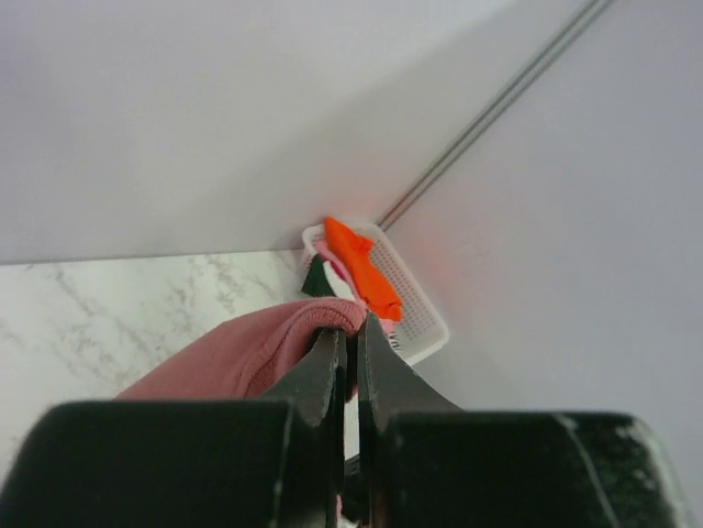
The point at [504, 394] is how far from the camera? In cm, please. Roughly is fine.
About 92 cm.
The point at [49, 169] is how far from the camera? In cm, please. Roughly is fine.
About 53 cm.
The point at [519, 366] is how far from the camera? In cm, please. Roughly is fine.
About 89 cm.
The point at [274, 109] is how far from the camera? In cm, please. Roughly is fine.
About 61 cm.
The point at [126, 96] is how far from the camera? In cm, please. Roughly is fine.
About 49 cm.
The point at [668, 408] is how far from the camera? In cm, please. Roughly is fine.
About 72 cm.
